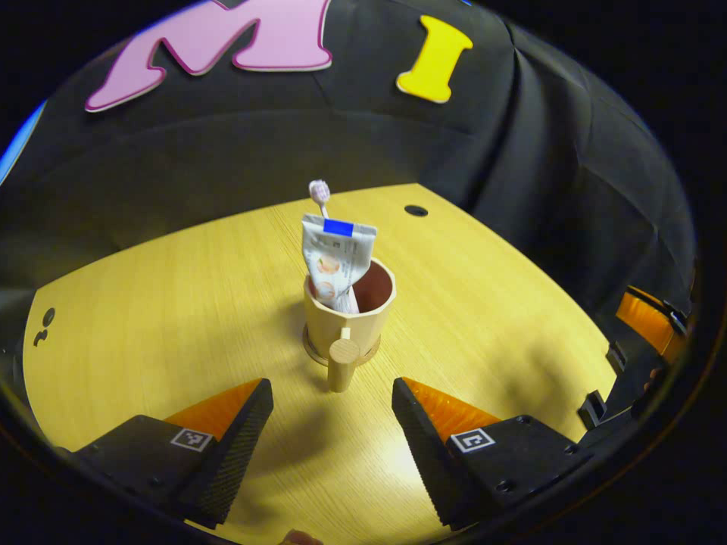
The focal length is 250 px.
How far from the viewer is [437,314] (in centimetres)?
31.7

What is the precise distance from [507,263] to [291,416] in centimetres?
47.9

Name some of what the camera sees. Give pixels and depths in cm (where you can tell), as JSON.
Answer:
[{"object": "yellow wooden table", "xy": [168, 303], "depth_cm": 26.1}, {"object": "round coaster", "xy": [313, 351], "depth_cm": 25.3}, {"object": "light wooden cup", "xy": [364, 330], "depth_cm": 19.3}, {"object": "white toothpaste tube", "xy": [335, 257]}, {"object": "toothbrush", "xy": [319, 192]}]

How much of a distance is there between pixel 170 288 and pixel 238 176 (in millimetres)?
239

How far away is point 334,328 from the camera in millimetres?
186

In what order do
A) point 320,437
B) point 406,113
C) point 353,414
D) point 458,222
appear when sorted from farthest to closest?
point 458,222
point 406,113
point 353,414
point 320,437

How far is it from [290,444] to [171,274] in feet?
1.087

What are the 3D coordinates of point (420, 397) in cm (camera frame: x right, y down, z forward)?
(3.3, 7.6, 11.3)

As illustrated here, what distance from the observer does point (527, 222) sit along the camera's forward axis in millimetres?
563

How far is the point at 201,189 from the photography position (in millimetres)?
324

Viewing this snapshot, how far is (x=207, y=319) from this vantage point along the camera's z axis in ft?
0.848

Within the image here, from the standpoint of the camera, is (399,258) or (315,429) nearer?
(315,429)

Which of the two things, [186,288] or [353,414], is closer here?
[353,414]

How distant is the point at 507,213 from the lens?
1.968ft

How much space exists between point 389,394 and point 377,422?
0.123ft

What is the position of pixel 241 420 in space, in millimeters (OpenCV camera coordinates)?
(-52, 75, 79)

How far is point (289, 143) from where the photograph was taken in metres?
0.341

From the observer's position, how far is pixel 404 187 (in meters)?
0.611
